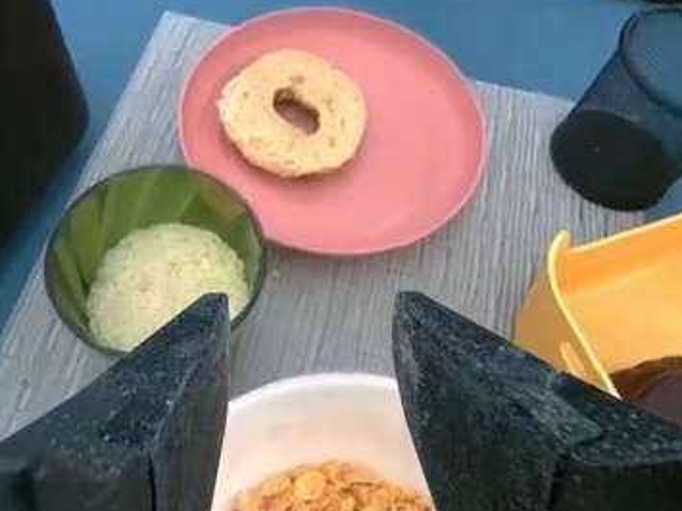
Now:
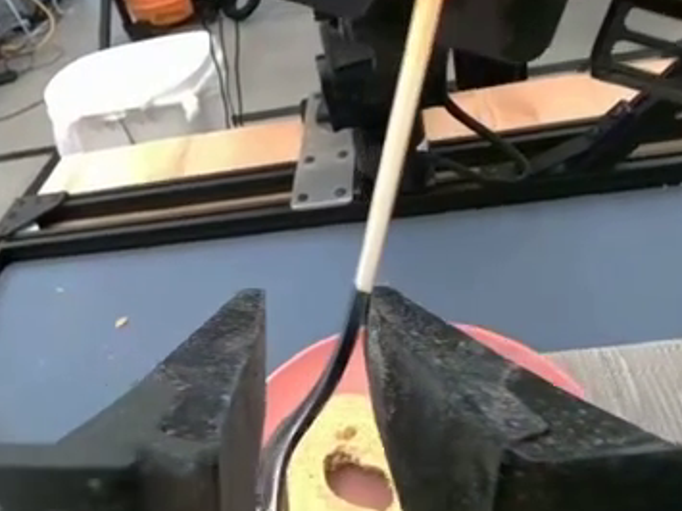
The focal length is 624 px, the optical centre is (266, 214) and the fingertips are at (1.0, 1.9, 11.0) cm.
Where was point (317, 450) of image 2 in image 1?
[271, 83]
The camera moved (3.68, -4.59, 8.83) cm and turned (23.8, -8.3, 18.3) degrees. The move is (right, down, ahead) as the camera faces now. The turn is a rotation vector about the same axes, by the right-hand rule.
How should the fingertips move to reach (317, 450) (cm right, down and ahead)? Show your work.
In image 1: (271, 83)
Lens distortion: small
With the camera's turn undone = (271, 83) rotated by (-23.8, 8.3, -18.3) degrees = (362, 332)
Disparity in y = 332 - 450 = -118 px
Pixels from centre = 332 - 214 = 118 px
Depth = (focal length * move down - pixels from centre * move ahead) / disparity = (624 * (-4.59) - 118 * 8.83) / (-118) = (-2864.16 - 1041.94) / (-118) = -3906.1 / (-118) = 33.1 cm
Right of the camera = (x - centre x) * depth / focal length = (317 - 266) * 33.1 / 624 = 2.7 cm
Down from the camera = (y - centre y) * depth / focal length = (450 - 214) * 33.1 / 624 = 12.5 cm
From the fingertips = (right, down, depth) - fingertips = (2.7, 12.5, 33.1) - (1.0, 1.9, 11.0) = (1.7, 10.6, 22.1) cm
Between the fingers? no
